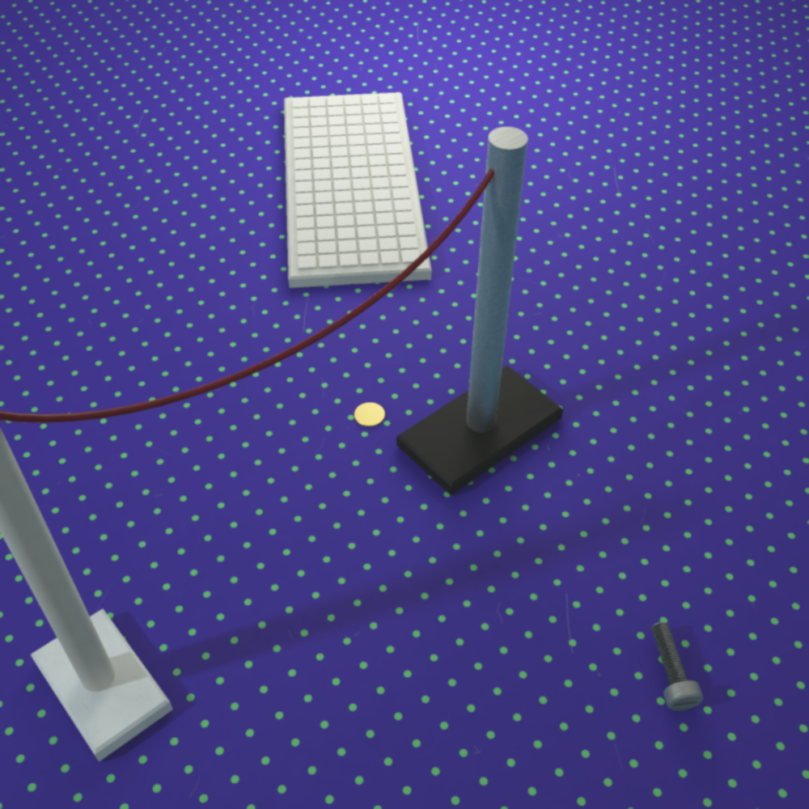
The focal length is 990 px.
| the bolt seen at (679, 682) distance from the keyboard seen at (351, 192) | 57 cm |
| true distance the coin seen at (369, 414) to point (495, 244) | 22 cm |
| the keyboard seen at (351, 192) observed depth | 97 cm |
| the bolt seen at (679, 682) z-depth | 62 cm |
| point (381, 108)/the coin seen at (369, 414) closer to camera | the coin seen at (369, 414) |
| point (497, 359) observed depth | 71 cm |
